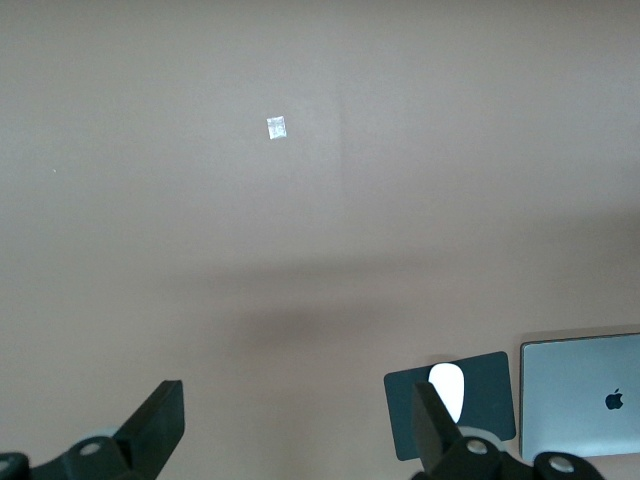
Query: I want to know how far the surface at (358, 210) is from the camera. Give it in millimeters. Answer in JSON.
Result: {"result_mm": 586}
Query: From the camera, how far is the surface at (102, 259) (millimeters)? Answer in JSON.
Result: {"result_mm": 583}
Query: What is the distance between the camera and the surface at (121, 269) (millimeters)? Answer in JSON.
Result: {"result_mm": 587}
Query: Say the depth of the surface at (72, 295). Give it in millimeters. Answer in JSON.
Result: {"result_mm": 590}
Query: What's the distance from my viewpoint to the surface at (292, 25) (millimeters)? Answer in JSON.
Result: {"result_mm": 538}
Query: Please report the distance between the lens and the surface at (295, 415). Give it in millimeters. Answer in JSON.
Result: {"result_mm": 637}
